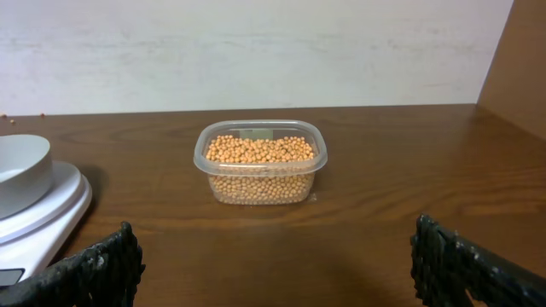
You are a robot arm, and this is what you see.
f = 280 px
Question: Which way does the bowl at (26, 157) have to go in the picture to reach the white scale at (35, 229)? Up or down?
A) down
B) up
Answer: A) down

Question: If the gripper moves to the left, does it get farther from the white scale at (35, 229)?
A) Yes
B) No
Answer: B) No

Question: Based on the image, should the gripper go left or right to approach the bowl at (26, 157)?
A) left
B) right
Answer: A) left

